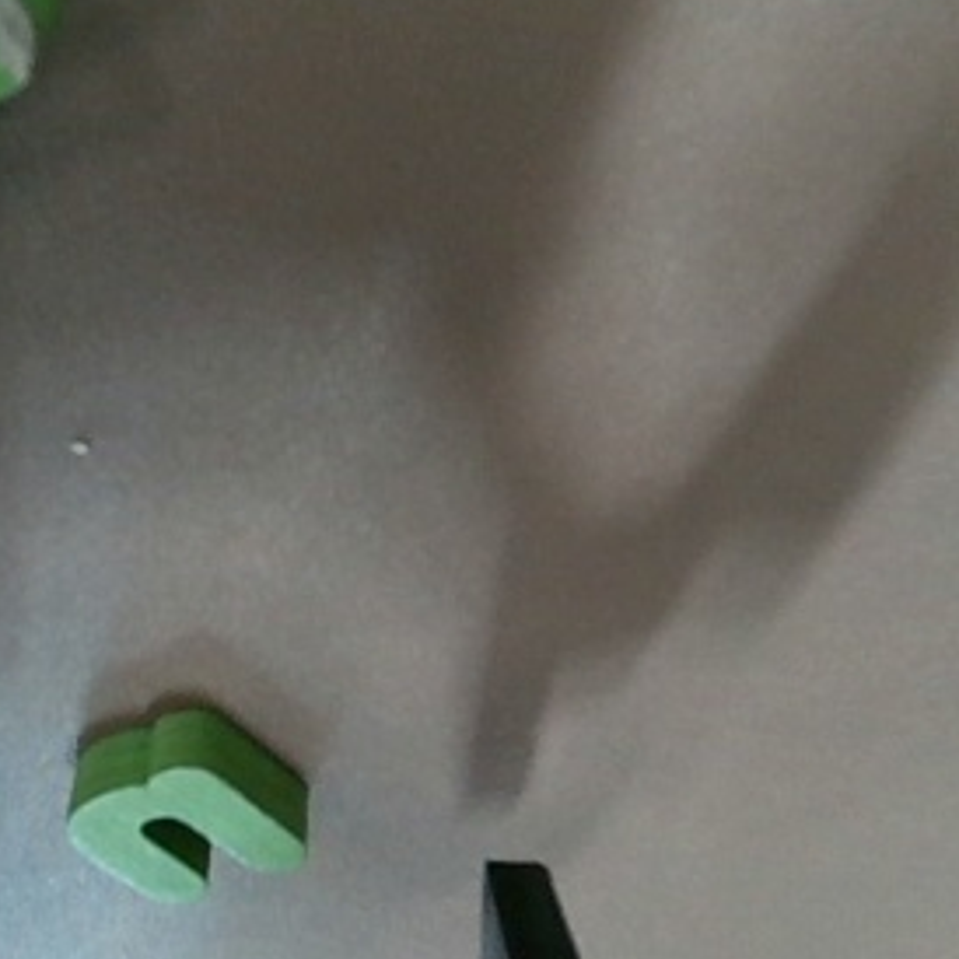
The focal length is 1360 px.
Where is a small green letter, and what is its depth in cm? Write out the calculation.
Position in the image: (183, 803)
Endpoints: (72, 839), (292, 768)
Size in the image = sqrt((292 - 72)**2 + (839 - 768)**2) = 231 px
Real size ~ 2.6 cm
Depth = focal length * real size / size in the image = 1360 * 2.6 / 231 = 15.3 cm
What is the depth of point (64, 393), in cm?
11.8
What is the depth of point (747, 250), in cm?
10.7
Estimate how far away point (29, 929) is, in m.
0.185
